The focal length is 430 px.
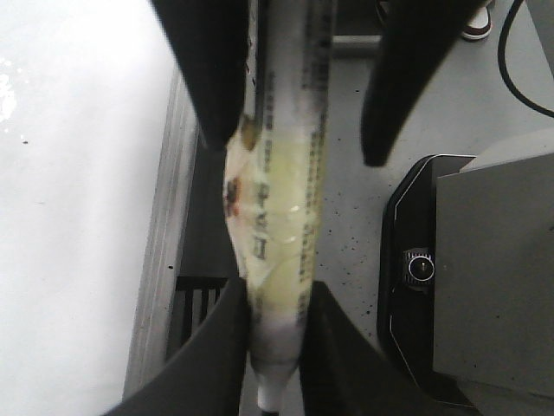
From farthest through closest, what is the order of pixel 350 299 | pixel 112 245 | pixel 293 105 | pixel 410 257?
pixel 350 299, pixel 410 257, pixel 112 245, pixel 293 105

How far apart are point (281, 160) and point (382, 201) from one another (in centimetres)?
97.6

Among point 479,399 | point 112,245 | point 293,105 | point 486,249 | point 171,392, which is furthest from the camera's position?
point 479,399

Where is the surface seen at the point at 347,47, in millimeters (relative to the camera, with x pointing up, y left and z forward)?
(379, -185, 1134)

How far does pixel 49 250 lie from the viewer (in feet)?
0.689

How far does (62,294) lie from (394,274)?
77.6 centimetres

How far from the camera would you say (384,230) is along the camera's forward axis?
985mm

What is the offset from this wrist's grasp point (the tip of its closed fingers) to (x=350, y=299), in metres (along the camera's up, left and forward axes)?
(-0.217, -0.167, 0.869)

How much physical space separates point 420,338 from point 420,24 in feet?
2.780

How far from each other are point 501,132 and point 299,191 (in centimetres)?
112.3

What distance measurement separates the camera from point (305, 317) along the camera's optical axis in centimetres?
9.9

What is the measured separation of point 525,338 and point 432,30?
593 millimetres

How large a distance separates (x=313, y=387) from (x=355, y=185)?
98.7 cm

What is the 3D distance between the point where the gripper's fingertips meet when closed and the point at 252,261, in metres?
0.022

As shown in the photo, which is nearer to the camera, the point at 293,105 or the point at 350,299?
the point at 293,105

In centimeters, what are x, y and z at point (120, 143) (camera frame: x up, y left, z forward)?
(2.6, 8.7, 23.9)

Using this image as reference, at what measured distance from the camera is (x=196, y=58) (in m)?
0.079

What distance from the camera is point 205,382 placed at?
0.068 meters

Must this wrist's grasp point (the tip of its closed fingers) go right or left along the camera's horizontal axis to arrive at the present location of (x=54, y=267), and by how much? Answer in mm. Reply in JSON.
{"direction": "left", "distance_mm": 109}

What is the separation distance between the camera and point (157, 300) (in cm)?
24.0

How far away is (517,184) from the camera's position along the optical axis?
0.591 metres

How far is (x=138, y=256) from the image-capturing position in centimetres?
23.9

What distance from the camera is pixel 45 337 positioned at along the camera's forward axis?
0.205 metres

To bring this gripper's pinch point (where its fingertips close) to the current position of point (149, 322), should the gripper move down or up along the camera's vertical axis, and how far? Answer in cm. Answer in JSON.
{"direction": "down", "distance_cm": 4.0}

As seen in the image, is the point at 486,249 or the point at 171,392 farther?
the point at 486,249

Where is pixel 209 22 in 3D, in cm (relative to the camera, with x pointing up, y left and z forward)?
(2.9, 1.2, 7.4)

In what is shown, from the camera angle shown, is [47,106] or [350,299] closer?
[47,106]
